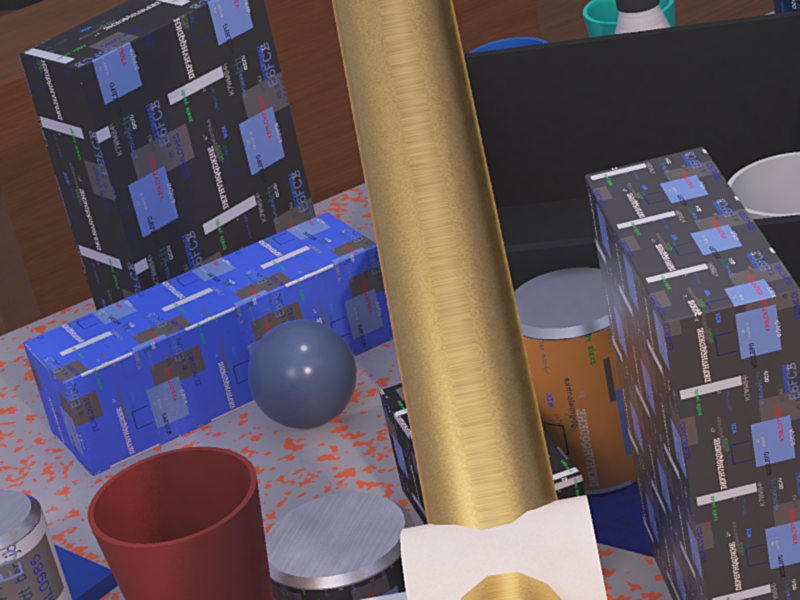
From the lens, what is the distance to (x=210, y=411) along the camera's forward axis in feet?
4.381

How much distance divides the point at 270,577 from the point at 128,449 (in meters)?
0.257

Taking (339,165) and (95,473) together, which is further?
(339,165)

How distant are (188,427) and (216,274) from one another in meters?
0.102

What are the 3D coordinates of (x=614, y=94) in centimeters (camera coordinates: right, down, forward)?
(14.7, -14.1, 146.1)

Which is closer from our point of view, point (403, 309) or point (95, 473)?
point (403, 309)

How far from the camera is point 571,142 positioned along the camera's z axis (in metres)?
1.484

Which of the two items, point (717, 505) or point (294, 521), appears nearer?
point (717, 505)

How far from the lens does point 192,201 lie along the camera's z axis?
1.410 meters

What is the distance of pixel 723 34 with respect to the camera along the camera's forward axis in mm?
1429

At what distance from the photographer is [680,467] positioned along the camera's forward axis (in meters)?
0.949

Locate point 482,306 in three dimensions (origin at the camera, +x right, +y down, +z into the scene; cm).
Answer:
(2.6, 0.2, 68.2)

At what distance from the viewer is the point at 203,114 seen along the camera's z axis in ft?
4.593

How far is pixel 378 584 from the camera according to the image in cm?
111.3

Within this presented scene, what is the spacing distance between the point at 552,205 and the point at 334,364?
29.0 centimetres

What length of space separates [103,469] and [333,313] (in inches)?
6.91

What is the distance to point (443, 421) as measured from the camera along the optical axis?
0.668 meters
